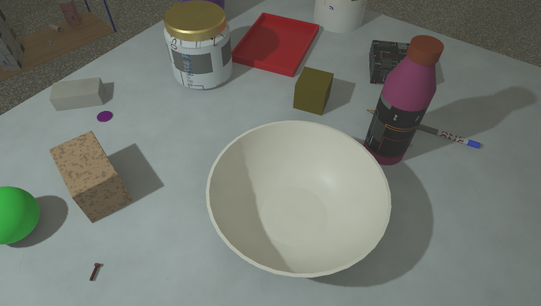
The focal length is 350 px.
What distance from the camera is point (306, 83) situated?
46.0 cm

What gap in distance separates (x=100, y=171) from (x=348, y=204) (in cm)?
25.8

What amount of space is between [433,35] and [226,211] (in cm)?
49.6

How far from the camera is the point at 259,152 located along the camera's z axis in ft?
1.30

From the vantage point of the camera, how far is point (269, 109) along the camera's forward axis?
0.49 metres

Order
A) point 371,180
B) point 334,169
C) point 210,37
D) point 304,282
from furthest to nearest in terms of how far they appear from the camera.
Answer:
point 210,37 > point 334,169 > point 371,180 > point 304,282

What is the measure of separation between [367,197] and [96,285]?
0.28 metres

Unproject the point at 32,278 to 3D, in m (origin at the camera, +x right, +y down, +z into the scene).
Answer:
(-0.229, 0.120, 0.336)

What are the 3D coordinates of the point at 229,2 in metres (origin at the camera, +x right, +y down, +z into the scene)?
(-0.078, -0.290, 0.672)

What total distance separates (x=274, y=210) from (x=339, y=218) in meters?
0.07

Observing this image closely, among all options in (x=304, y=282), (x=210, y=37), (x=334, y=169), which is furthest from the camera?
(x=210, y=37)

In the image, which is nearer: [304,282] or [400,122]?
[304,282]

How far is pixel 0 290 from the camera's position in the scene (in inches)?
12.93

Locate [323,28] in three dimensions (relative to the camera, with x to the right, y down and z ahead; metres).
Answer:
(0.094, -0.220, 0.617)

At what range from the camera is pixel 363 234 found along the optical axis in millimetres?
334

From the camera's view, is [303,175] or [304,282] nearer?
[304,282]

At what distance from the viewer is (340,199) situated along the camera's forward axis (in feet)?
1.26

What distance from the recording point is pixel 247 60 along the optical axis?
541 millimetres

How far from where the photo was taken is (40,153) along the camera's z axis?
432mm

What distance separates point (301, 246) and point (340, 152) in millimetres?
111

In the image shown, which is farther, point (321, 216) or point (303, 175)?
point (303, 175)

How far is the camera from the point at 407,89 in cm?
34.3

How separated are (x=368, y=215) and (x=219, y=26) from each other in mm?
297
